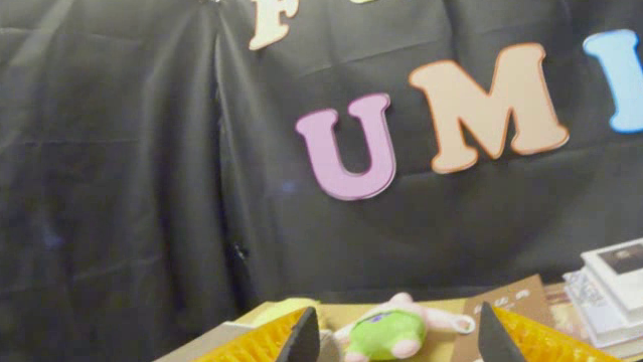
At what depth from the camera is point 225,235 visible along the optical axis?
115.0 centimetres

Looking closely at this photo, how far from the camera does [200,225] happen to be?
1077 mm

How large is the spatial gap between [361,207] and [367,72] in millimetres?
460

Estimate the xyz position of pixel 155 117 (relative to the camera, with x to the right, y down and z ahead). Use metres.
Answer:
(-0.579, -0.240, 1.008)

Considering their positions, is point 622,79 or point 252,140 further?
point 252,140

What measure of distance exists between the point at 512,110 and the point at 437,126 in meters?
0.210

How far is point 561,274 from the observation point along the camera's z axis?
667mm

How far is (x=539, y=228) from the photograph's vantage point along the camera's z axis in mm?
707

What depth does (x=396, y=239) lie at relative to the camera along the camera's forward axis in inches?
36.17

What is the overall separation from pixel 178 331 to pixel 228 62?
1.106 m

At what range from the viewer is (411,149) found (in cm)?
87.8

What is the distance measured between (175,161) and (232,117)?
274mm

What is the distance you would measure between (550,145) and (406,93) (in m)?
0.427

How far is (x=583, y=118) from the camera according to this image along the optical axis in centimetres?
61.7

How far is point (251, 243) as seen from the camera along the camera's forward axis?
44.43 inches

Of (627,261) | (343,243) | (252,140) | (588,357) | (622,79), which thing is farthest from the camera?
(252,140)

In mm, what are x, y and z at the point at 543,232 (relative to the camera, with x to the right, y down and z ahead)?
(564, 158, 702)

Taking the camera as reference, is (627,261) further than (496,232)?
No

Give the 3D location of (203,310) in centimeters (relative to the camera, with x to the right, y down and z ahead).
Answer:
(-42.6, 48.8, 99.9)

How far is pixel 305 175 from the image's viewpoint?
3.480 ft

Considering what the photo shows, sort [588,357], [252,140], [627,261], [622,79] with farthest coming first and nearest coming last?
[252,140], [622,79], [627,261], [588,357]

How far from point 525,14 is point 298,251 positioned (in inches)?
42.65
